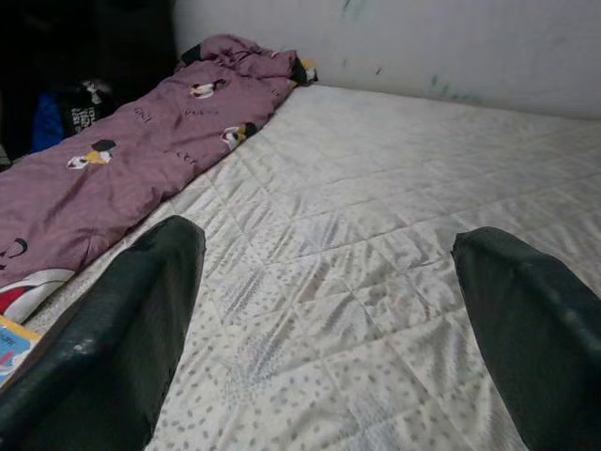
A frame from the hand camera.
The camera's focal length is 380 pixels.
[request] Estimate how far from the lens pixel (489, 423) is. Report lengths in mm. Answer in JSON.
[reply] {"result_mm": 416}
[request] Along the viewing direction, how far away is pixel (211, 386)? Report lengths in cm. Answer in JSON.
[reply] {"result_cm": 44.9}
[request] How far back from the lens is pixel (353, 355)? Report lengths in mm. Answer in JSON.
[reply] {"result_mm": 483}
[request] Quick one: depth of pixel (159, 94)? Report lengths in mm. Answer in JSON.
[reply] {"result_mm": 1130}
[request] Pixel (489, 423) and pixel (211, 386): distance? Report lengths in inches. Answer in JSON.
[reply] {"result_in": 12.4}
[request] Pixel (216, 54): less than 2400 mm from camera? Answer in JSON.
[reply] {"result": true}
